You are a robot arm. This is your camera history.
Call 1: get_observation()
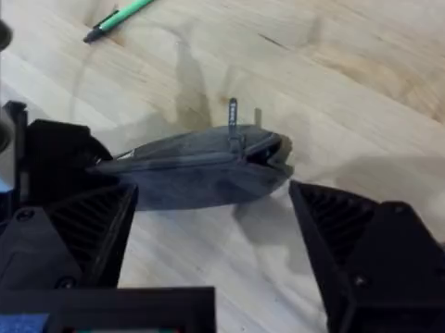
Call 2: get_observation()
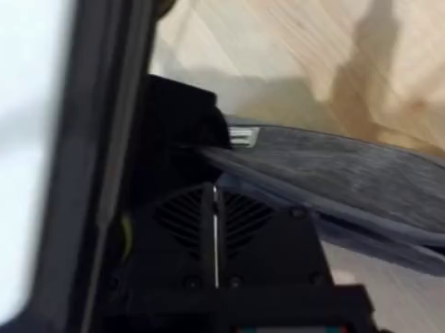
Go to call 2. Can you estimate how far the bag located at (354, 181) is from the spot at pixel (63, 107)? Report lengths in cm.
19.3 cm

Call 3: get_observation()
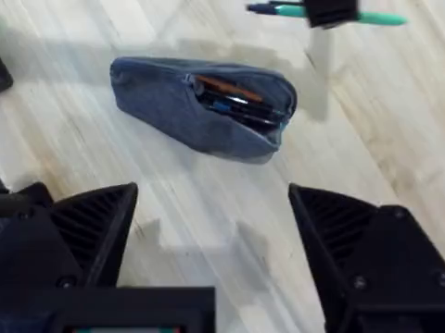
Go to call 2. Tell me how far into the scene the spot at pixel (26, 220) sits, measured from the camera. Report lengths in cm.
7.0 cm

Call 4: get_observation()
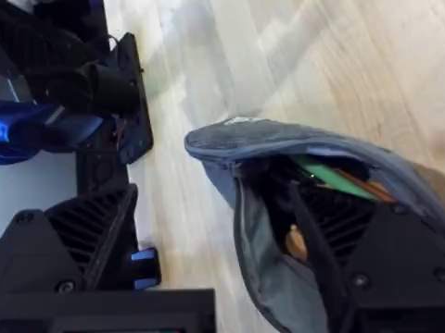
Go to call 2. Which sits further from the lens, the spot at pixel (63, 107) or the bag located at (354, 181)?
The bag located at (354, 181)

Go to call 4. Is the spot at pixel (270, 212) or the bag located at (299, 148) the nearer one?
The bag located at (299, 148)

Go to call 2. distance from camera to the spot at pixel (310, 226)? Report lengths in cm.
11.3 cm

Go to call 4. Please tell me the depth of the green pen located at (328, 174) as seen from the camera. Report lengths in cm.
23.4 cm

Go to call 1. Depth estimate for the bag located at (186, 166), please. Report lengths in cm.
32.3 cm

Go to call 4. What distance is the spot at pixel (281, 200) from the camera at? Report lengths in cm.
25.9 cm

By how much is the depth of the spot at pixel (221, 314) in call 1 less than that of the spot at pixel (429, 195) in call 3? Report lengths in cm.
10.7 cm

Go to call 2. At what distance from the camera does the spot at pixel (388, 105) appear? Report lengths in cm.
27.1 cm

